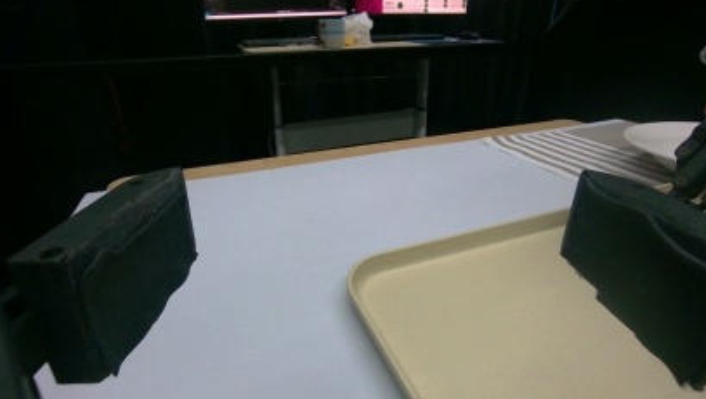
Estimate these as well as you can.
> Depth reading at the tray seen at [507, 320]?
22.1 centimeters.
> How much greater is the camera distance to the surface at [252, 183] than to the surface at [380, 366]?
22.1 centimeters.
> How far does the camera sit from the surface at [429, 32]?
180.8 centimeters.
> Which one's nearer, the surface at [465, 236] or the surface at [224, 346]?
The surface at [224, 346].
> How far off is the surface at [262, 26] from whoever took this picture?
152.5 centimeters.
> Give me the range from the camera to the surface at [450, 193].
38.6 centimeters.
